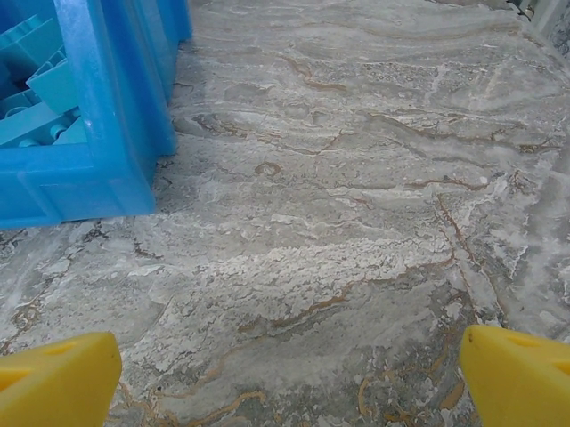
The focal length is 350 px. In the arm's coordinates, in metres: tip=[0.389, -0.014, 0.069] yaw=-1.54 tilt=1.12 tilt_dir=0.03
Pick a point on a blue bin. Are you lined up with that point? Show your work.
Blue bin: at (85, 162)
Where the gripper would land if lowered vertically: (290, 389)
Error right in the picture ≈ -0.077 m
Error up in the picture ≈ 0.067 m
Picture right, in the arm's axes = (cos(yaw), sin(yaw)) = (cos(-1.54), sin(-1.54)) = (0.031, -1.000)
Picture up, in the arm's axes = (-sin(yaw), cos(yaw)) = (1.000, 0.031)
Move = error right * picture right + error up * picture up = -0.077 * (0.031, -1.000) + 0.067 * (1.000, 0.031) = (0.065, 0.079) m
Target = tip + move = (0.389, -0.014) + (0.065, 0.079) = (0.454, 0.065) m
Length of the move = sqrt(0.065^2 + 0.079^2) = 0.102 m
Lined up (within 0.02 m)? 0.102 >= 0.02, so no
